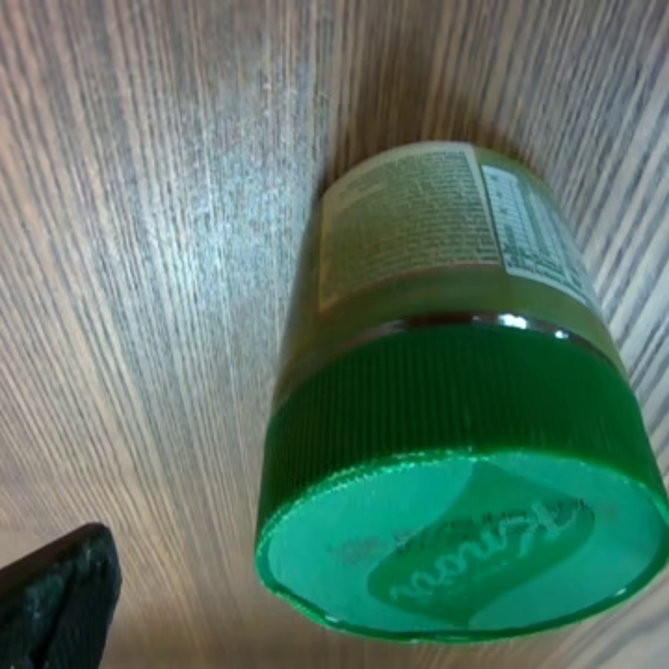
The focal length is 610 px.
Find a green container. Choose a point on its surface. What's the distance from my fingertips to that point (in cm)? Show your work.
Where the fingertips would meet: pixel (401, 554), depth: about 9.5 cm
Green container: pixel (465, 519), depth: about 8.4 cm
Forward = object depth - fingertip depth = 8.4 - 9.5 = -1.1 cm
Right of the fingertips: about 0.9 cm
Down from the fingertips: about -0.9 cm
Distance = sqrt(forward^2 + right^2 + down^2) = sqrt((-1.1)^2 + 0.9^2 + (-0.9)^2) = 1.7 cm
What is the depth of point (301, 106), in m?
0.131
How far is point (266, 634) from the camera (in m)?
0.339
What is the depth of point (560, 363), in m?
0.086
